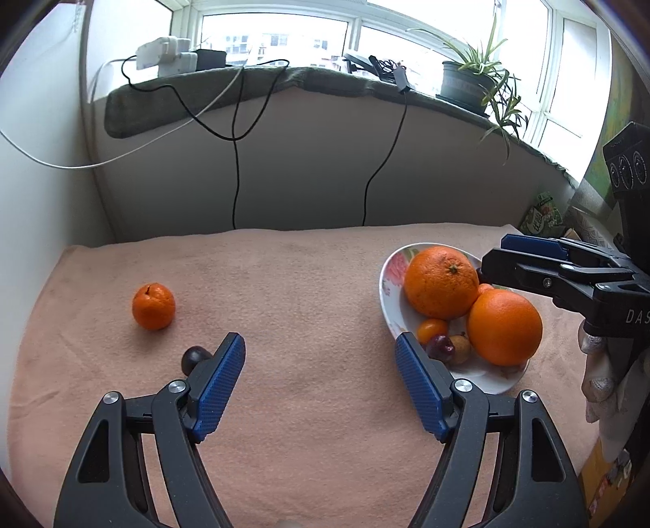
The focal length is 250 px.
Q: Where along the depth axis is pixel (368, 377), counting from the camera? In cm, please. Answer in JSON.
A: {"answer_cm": 18.0}
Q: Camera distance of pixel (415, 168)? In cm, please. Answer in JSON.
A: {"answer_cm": 43.5}
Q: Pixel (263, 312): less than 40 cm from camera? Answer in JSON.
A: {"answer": true}
